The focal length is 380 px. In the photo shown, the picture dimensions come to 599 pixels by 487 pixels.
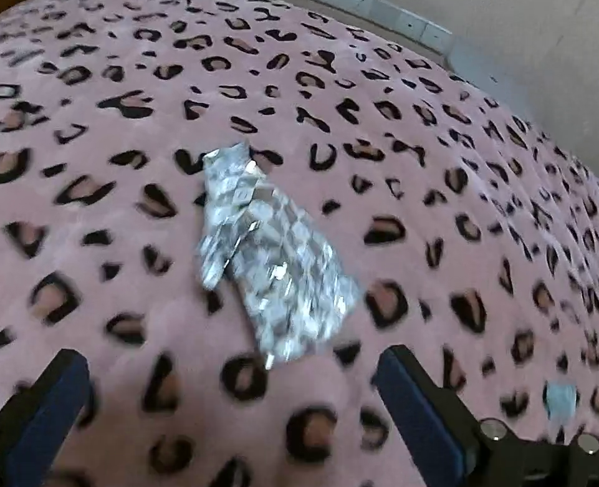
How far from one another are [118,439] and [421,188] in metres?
0.306

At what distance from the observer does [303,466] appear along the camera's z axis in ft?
0.634

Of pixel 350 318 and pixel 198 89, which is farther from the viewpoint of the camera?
pixel 198 89

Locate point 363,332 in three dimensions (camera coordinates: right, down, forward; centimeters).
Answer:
(4.2, 5.7, 24.2)

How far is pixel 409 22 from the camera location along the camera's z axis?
1.002 meters

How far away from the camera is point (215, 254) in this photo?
7.74 inches

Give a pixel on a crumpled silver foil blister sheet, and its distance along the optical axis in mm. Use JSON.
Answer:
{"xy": [273, 255], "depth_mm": 210}

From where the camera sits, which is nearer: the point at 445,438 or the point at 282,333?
the point at 445,438

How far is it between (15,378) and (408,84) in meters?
0.502

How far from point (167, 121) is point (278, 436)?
0.242 metres

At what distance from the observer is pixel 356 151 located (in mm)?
344

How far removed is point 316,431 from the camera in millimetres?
205

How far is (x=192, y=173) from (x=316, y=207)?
0.093m

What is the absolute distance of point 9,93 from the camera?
0.817ft

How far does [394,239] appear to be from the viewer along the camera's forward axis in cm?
28.9

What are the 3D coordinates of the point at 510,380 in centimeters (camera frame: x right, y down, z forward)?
(17.5, 10.8, 26.4)

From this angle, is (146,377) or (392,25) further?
(392,25)

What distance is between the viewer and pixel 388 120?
0.390 meters
